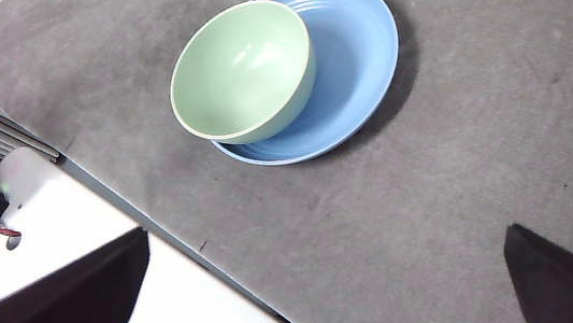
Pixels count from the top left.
With respect to the fingers, the green bowl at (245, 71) is located on the left.
From the fingertips, the distance to the blue plate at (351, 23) comes to 35.5cm.
The forward offset of the green bowl from the gripper's fingertips along the gripper's pointing direction is 35.8cm.
